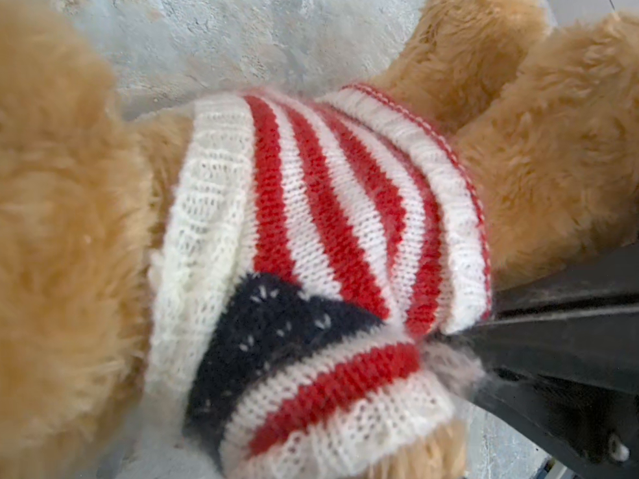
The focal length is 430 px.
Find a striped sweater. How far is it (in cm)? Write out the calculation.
Position in the image: (319, 259)
Opposite edges: (155, 294), (489, 294)
Size in the image = 489 - 155 = 334 px
True size ≈ 8.5 cm
Depth = focal length * true size / size in the image = 430 * 8.5 / 334 = 10.9 cm
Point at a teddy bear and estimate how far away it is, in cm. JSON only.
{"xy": [34, 265], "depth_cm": 8.0}
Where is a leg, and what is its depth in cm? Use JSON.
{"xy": [604, 124], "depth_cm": 13.2}
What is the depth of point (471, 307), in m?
0.122
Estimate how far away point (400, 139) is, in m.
0.126
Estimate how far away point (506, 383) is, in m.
0.139
